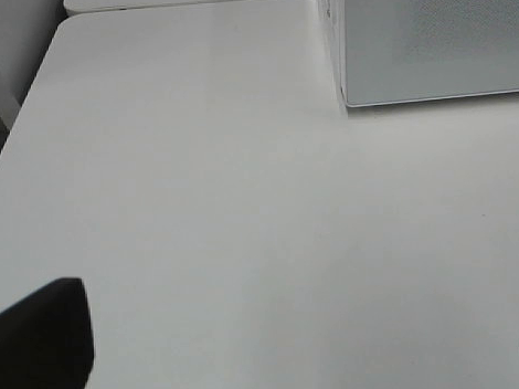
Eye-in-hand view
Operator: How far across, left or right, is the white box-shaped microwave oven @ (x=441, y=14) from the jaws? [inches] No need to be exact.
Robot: Right: 4 in
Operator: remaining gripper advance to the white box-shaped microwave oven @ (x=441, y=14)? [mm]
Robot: 354 mm
